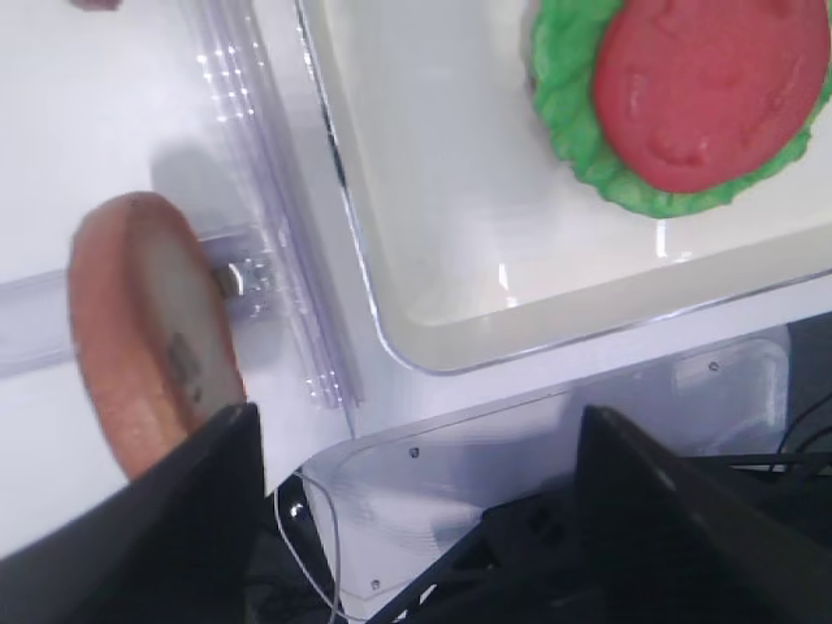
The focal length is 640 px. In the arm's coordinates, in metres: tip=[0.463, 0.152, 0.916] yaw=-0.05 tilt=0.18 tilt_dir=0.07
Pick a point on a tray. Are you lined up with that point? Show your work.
Tray: pixel (429, 234)
Spot straight below the gripper: (356, 243)
Offset right in the picture ≈ 0.030 m
Offset up in the picture ≈ -0.001 m
Picture right, in the arm's axes = (cos(yaw), sin(yaw)) = (cos(-0.05), sin(-0.05)) = (0.999, -0.050)
Picture up, in the arm's axes = (-sin(yaw), cos(yaw)) = (0.050, 0.999)
Move = offset right × picture right + offset up × picture up = 0.030 × (0.999, -0.050) + (-0.001) × (0.050, 0.999) = (0.030, -0.002) m
Target = tip + move = (0.463, 0.152) + (0.030, -0.002) = (0.493, 0.150) m
Distance to move = √(0.030² + (-0.002)²) = 0.030 m
Lined up (within 0.02 m)? 0.030 ≥ 0.02, so no
